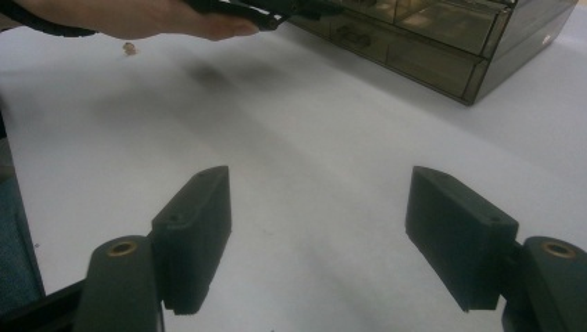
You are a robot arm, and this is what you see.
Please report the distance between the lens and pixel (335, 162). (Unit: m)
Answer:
The camera sees pixel (335, 162) at a depth of 0.206 m.
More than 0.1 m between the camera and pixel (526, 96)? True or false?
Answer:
True
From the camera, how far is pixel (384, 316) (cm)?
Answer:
Pixel (384, 316) is at a depth of 14.5 cm.
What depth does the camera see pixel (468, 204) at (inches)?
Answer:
Along the camera's viewing axis, pixel (468, 204) is 2.9 in out.
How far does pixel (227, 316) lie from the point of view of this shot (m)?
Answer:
The camera is separated from pixel (227, 316) by 0.152 m.
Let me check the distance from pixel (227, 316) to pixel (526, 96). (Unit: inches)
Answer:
The Euclidean distance from pixel (227, 316) to pixel (526, 96) measures 10.3 in.
